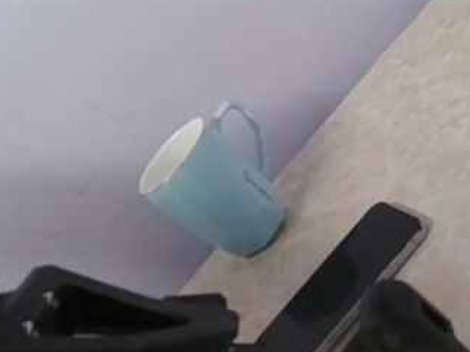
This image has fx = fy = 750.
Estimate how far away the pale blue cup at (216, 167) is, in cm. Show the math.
True size ≈ 12.2 cm
Endpoints: (172, 136), (284, 217)
Apparent size = √((284 − 172)² + (217 − 136)²) = 138 px
Depth = focal length × true size ÷ apparent size = 750 × 12.2 ÷ 138 = 66.3 cm
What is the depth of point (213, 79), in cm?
72.5
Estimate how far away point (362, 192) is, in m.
0.585
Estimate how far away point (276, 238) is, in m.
0.648
